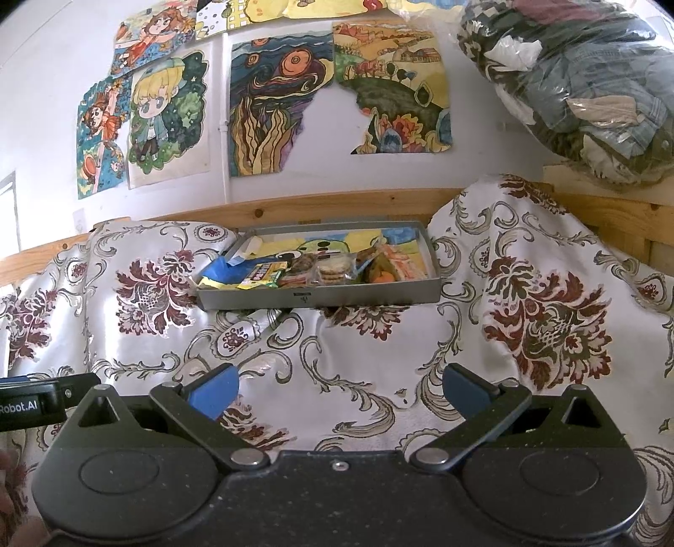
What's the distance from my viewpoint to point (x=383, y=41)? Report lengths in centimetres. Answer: 57.9 cm
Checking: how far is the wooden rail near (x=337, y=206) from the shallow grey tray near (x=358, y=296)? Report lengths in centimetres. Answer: 29.3 cm
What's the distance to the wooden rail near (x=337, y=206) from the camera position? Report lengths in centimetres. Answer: 63.9 cm
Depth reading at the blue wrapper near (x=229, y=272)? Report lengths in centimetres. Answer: 52.4 cm
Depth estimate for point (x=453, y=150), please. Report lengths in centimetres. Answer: 65.4 cm
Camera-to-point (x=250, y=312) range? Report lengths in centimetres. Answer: 45.7 cm
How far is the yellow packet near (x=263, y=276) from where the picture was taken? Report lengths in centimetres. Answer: 43.3 cm
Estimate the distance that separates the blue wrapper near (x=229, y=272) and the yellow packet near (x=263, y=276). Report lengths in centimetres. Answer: 12.5 cm
